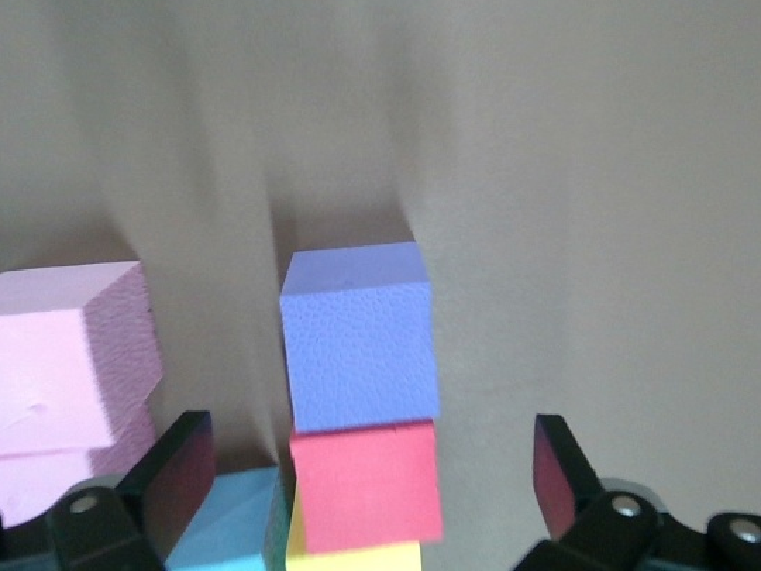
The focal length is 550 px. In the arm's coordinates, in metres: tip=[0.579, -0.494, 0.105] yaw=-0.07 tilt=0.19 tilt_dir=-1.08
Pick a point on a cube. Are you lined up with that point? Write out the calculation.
Cube: pixel (357, 302)
Going straight down, the gripper lands at: (367, 371)
Gap right in the picture ~ -0.003 m
Gap up in the picture ~ 0.028 m
Picture right, in the arm's axes = (cos(yaw), sin(yaw)) = (cos(-0.07), sin(-0.07)) = (0.998, -0.070)
Picture up, in the arm's axes = (-sin(yaw), cos(yaw)) = (0.070, 0.998)
Move = gap right * picture right + gap up * picture up = -0.003 * (0.998, -0.070) + 0.028 * (0.070, 0.998) = (-0.001, 0.028) m
Target = tip + move = (0.579, -0.494) + (-0.001, 0.028) = (0.578, -0.466) m
Length of the move = sqrt((-0.001)**2 + 0.028**2) = 0.028 m
Lined up (within 0.02 m)? 0.028 >= 0.02, so no
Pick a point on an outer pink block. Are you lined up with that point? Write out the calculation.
Outer pink block: pixel (16, 485)
Going straight down, the gripper lands at: (367, 371)
Gap right in the picture ~ -0.143 m
Gap up in the picture ~ -0.047 m
Picture right, in the arm's axes = (cos(yaw), sin(yaw)) = (cos(-0.07), sin(-0.07)) = (0.998, -0.070)
Picture up, in the arm's axes = (-sin(yaw), cos(yaw)) = (0.070, 0.998)
Move = gap right * picture right + gap up * picture up = -0.143 * (0.998, -0.070) + (-0.047) * (0.070, 0.998) = (-0.146, -0.037) m
Target = tip + move = (0.579, -0.494) + (-0.146, -0.037) = (0.433, -0.531) m
Length of the move = sqrt((-0.146)**2 + (-0.037)**2) = 0.151 m
Lined up (within 0.02 m)? 0.151 >= 0.02, so no
